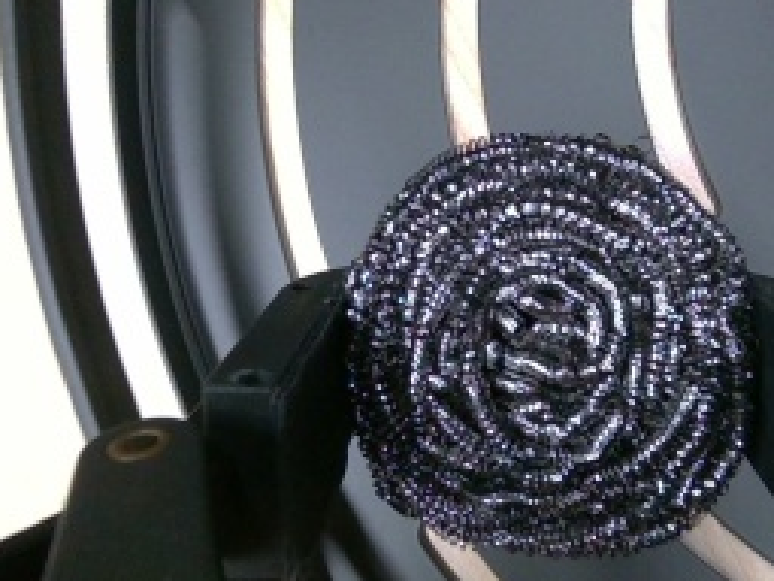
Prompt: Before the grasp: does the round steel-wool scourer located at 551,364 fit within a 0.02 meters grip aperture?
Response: no

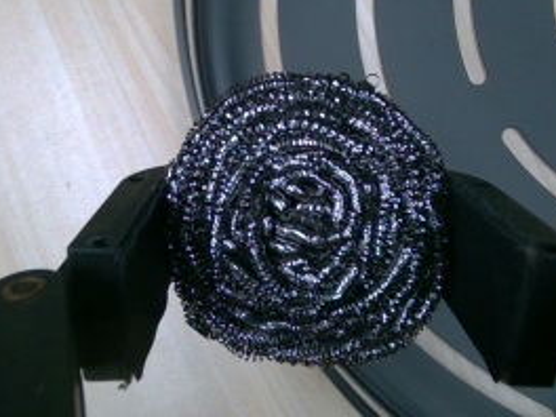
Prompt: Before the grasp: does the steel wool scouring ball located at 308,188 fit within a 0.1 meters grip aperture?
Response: yes

